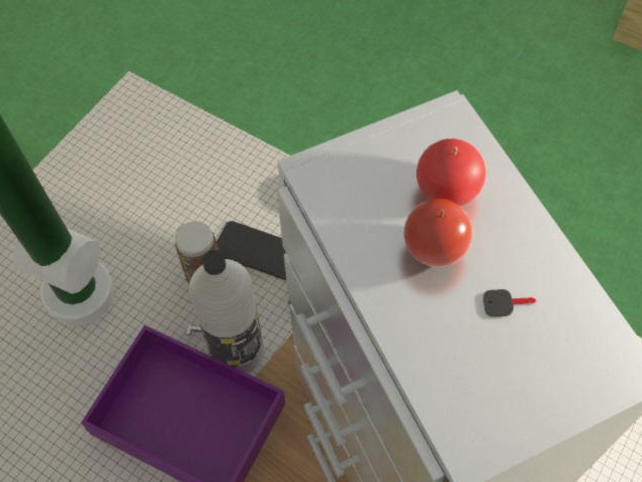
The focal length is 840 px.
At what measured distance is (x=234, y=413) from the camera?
1325mm

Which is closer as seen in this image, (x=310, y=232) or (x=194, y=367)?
(x=310, y=232)

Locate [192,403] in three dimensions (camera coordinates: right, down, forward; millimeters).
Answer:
(-204, 256, 1334)

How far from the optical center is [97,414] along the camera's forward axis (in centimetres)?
129.4

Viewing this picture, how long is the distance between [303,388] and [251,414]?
3.63 inches

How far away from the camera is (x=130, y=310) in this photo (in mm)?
1421

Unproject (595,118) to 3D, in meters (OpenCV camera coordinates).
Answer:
(0.841, -0.374, 2.583)

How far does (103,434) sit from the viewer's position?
4.112ft

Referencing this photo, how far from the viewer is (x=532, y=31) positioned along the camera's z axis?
2765mm

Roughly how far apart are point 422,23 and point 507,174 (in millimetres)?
2038

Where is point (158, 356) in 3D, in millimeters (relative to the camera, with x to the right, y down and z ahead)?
(-264, 189, 1374)

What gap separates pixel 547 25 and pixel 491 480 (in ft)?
7.636

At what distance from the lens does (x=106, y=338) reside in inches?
54.95

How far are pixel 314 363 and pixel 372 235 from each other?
0.332 meters

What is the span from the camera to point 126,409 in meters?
1.331

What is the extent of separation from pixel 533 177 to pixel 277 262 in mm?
1262

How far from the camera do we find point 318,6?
283.5 centimetres

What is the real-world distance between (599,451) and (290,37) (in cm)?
211.0

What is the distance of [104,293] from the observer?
1.398 meters
